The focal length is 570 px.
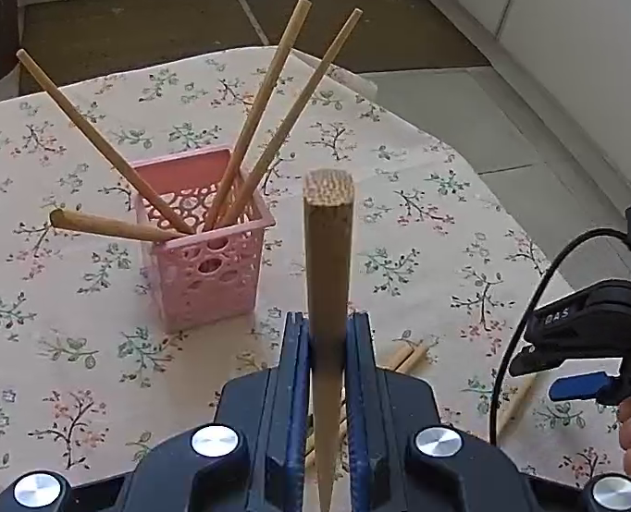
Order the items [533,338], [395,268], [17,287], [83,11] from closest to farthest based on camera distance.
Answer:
[533,338]
[17,287]
[395,268]
[83,11]

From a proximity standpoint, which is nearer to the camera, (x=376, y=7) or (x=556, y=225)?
(x=556, y=225)

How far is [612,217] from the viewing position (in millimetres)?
958

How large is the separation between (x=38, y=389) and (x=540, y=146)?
1000mm

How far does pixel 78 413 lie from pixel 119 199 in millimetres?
193

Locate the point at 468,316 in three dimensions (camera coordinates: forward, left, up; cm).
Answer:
(44.8, -12.2, -5.0)

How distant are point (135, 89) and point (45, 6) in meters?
0.809

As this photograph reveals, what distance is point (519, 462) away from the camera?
0.372 meters

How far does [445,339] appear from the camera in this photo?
431mm

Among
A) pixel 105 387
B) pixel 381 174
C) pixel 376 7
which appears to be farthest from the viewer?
pixel 376 7

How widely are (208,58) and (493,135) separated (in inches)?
25.99

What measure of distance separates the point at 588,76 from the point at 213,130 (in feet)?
2.421

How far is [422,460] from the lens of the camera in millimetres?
75

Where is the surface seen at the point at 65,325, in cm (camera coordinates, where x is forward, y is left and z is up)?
(38.4, 18.0, -5.4)

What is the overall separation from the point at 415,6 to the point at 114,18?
744mm

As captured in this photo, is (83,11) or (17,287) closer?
(17,287)

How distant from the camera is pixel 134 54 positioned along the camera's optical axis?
1029mm

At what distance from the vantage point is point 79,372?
0.365 metres

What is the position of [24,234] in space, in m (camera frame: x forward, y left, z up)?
(0.425, 0.238, 0.013)

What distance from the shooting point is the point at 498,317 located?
1.479 feet

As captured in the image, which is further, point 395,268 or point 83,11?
point 83,11

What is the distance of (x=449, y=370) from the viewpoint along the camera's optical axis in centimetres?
41.4

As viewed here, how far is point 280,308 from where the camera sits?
42.6 cm
